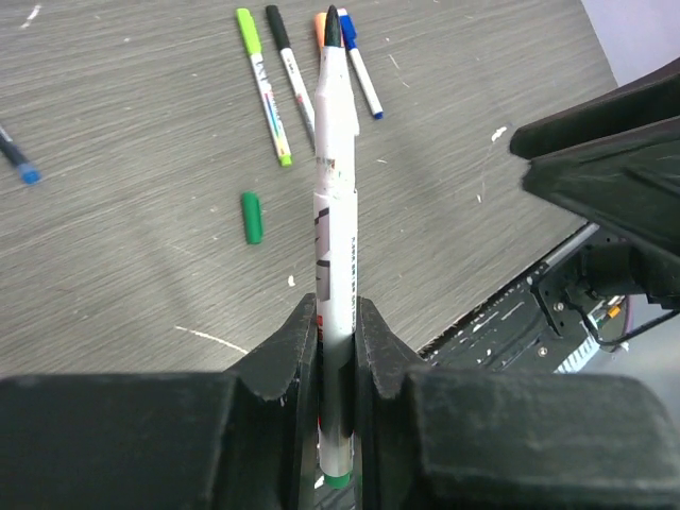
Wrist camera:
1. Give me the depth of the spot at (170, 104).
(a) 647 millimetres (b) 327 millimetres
b
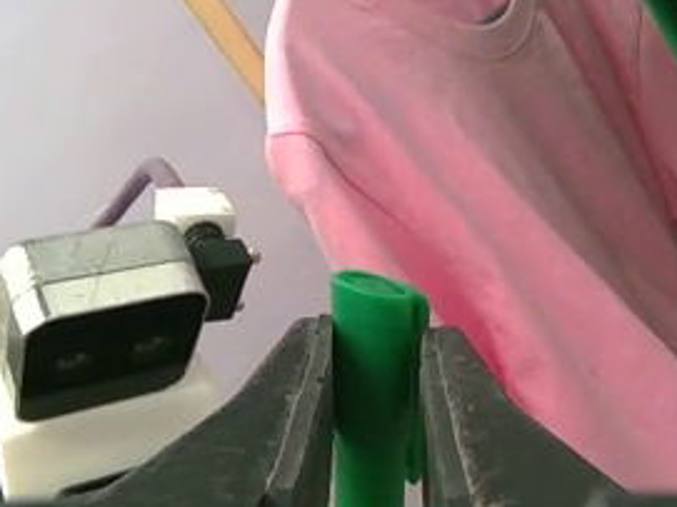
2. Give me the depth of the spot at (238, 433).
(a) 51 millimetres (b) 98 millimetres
b
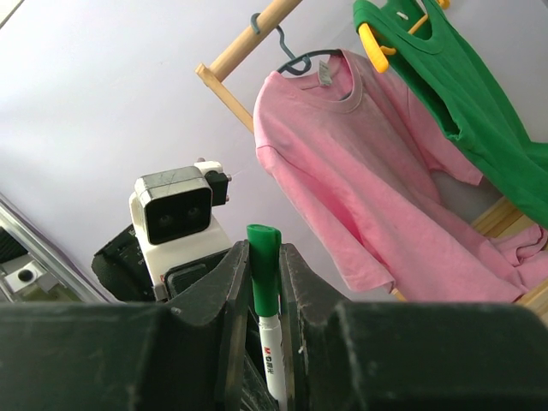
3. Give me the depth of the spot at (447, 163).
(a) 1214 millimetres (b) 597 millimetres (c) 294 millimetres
b
